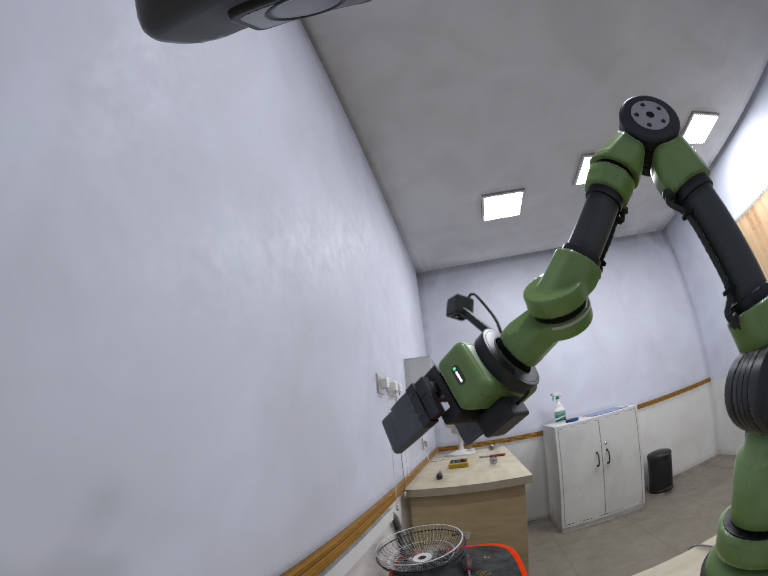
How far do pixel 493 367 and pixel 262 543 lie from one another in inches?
19.25

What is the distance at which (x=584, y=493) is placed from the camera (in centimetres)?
180.7

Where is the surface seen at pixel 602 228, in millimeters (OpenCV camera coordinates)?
(183, -50, 227)

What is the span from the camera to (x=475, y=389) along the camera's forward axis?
0.780 ft

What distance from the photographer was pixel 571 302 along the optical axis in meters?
0.216

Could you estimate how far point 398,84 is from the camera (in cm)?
138.0

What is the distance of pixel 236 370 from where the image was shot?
47.8 centimetres

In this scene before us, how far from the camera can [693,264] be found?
2.281 meters

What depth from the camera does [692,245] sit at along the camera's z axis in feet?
7.387

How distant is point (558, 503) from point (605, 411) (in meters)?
0.853

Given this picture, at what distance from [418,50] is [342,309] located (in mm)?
1197

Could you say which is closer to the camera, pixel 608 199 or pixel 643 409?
pixel 608 199

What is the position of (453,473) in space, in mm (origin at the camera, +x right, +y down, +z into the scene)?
(363, 969, 1485)

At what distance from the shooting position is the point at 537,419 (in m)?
2.537

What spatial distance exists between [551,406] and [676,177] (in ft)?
9.571

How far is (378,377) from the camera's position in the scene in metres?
1.258

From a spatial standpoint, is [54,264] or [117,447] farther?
[117,447]

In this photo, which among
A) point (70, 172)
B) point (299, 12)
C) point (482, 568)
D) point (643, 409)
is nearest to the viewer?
point (299, 12)

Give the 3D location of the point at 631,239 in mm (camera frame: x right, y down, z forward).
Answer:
(2734, -536, 2846)

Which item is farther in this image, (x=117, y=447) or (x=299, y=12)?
(x=117, y=447)

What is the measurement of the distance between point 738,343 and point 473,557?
3.270 feet

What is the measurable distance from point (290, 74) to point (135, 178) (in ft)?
2.551

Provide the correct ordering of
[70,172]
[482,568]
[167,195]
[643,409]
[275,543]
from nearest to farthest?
[70,172] → [167,195] → [275,543] → [482,568] → [643,409]
